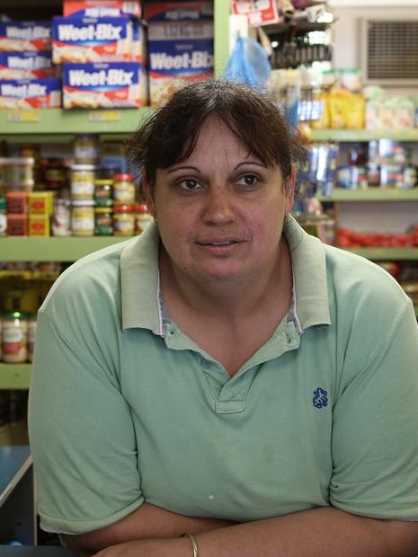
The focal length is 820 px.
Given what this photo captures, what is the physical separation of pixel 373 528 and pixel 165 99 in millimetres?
813

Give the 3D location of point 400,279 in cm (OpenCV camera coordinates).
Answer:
(156, 1, 668)

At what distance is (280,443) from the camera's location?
4.44 ft

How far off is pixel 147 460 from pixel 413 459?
17.0 inches

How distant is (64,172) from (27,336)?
0.78 meters

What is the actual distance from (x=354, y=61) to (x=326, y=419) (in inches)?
236

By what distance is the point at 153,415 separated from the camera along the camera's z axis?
4.46 ft

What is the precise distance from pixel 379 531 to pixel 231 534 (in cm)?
23

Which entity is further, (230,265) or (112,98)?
(112,98)

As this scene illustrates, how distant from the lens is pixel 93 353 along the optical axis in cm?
139

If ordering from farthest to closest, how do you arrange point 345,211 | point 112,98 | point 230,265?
1. point 345,211
2. point 112,98
3. point 230,265

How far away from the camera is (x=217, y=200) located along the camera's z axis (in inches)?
52.5

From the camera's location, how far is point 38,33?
325 centimetres

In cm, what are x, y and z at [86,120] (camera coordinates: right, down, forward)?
(-46, -60, 311)

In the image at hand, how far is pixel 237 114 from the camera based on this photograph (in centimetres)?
136

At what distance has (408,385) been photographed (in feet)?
4.41

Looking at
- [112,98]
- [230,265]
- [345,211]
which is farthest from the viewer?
[345,211]

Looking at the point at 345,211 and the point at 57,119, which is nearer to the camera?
the point at 57,119

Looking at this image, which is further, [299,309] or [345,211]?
[345,211]

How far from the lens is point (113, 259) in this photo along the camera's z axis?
1.54 m

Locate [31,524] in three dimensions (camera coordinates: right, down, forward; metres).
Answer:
(-0.54, 0.75, 2.56)

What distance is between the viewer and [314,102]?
3.89 m

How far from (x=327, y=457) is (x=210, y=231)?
16.8 inches
